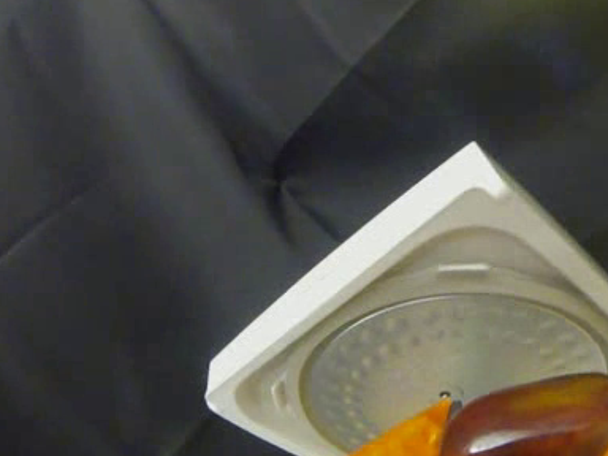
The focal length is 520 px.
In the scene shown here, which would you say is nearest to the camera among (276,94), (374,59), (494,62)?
(494,62)

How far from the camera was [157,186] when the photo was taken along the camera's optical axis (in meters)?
0.909

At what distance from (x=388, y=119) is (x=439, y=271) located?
0.469 metres

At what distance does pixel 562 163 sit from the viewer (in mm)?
516

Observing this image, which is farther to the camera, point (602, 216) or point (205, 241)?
point (205, 241)

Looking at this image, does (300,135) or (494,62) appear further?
(300,135)

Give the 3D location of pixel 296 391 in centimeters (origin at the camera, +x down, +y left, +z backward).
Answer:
(10.1, 0.9, -26.9)

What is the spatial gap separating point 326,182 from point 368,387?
1.718 ft

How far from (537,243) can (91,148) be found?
93.2cm

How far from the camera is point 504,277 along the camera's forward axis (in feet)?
0.673

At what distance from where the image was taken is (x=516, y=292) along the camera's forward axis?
0.680 feet

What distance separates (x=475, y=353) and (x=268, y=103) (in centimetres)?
60.7

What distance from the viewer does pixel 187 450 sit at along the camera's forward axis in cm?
98.0

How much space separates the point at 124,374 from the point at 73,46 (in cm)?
71.3

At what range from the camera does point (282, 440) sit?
28.2 centimetres

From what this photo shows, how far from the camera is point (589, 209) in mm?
527

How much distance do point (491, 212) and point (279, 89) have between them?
0.601 m

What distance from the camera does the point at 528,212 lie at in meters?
0.183

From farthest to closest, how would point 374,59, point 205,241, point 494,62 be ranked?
point 205,241, point 374,59, point 494,62

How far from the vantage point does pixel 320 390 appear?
26.6 centimetres

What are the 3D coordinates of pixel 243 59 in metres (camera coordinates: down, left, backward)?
(-0.287, 0.109, -0.754)

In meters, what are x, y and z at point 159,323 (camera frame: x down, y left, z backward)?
(0.212, 0.300, -0.976)

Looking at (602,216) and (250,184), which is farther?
(250,184)
